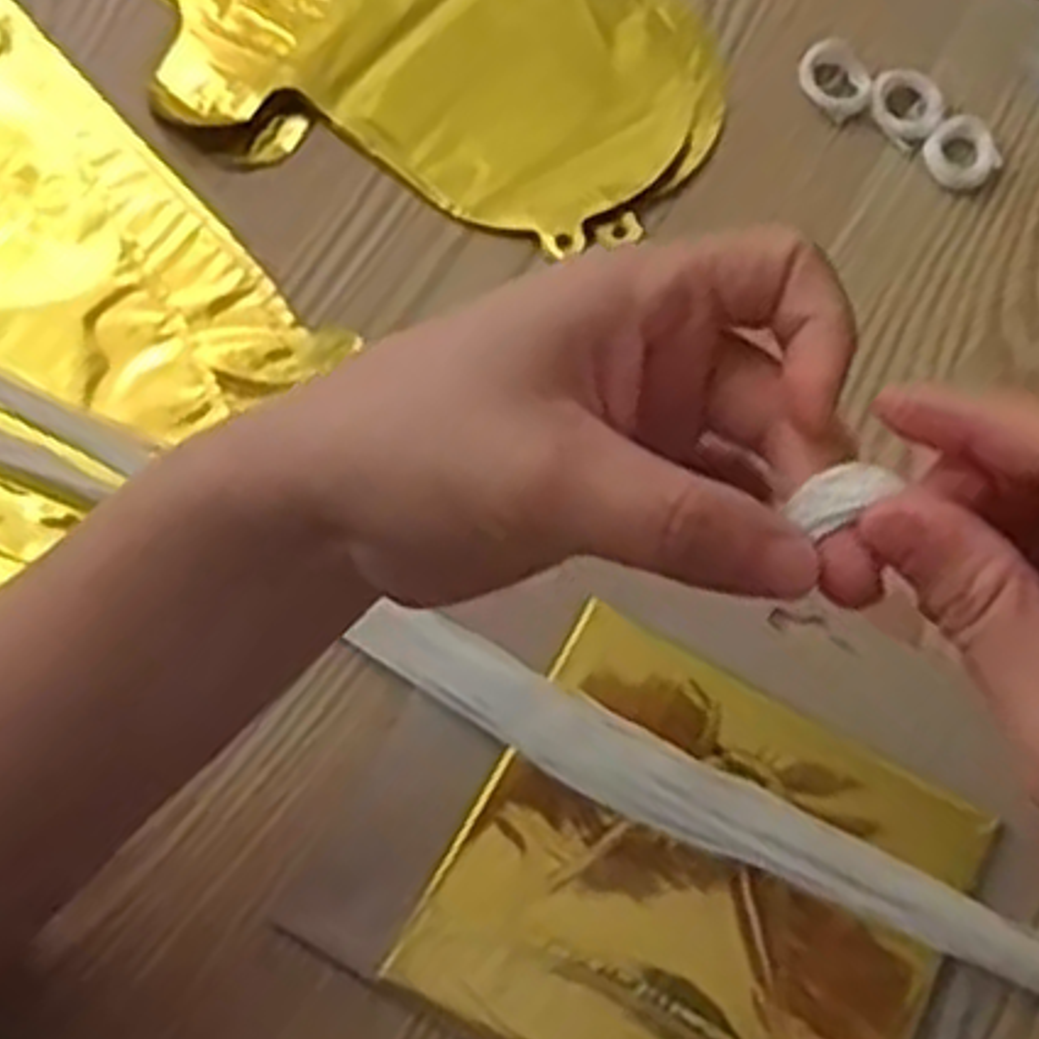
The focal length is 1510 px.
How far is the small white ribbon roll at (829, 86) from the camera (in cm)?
53.3
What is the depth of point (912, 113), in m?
0.530
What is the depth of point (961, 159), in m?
0.524
